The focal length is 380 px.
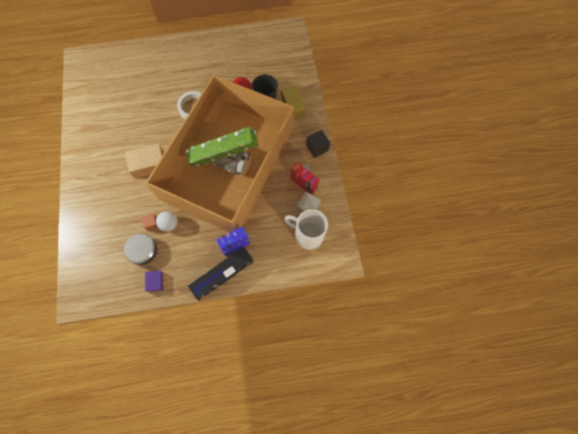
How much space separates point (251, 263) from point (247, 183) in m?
0.239

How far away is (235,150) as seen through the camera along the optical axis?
3.376ft

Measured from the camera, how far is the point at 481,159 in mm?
1985

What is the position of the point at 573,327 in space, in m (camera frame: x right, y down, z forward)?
(1.242, 0.485, 1.726)

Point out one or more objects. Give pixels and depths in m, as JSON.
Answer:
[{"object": "box", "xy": [144, 160], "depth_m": 1.098}, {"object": "mug", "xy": [310, 228], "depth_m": 1.090}, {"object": "cube", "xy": [318, 144], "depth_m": 1.125}]

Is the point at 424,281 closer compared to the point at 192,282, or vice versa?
the point at 192,282

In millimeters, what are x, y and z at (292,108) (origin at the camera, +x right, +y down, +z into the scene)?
(8, -307, 1083)

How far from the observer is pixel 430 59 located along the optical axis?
218.4cm

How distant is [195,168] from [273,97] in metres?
0.315

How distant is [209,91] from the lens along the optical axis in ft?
3.703

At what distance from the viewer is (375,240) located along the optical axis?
183.3 centimetres

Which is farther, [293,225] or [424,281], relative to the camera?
[424,281]

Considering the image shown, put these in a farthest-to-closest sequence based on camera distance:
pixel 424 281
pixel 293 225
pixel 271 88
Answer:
pixel 424 281 → pixel 271 88 → pixel 293 225

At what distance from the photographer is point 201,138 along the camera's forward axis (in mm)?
1177

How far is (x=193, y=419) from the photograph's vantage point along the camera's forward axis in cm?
156.7

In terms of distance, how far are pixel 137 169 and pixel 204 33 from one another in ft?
1.857

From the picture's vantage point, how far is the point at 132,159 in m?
1.098

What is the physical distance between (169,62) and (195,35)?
139mm
